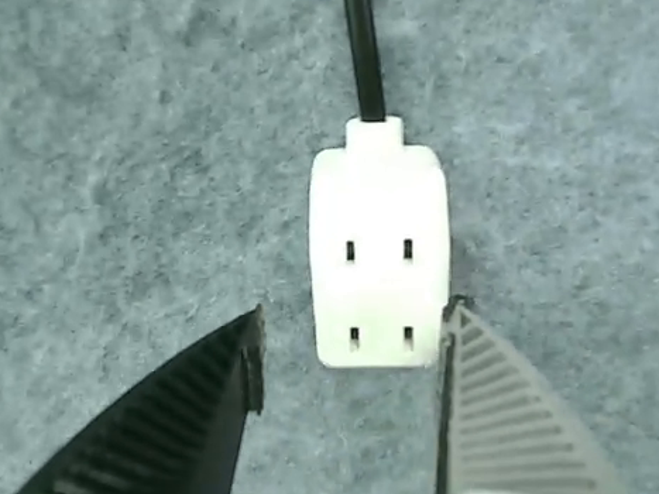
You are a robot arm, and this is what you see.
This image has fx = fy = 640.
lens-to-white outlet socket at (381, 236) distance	12.9 centimeters.
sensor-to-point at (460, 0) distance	13.0 centimeters.
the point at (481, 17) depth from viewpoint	13.1 centimeters.
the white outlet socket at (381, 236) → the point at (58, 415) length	11.4 centimeters.
